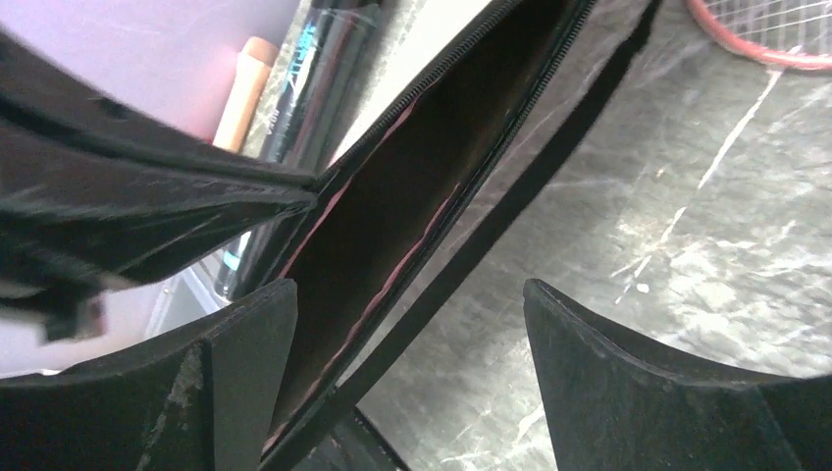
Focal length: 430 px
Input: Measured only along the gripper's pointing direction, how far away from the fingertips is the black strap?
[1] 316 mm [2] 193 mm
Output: 2
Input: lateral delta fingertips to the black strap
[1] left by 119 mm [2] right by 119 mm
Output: 2
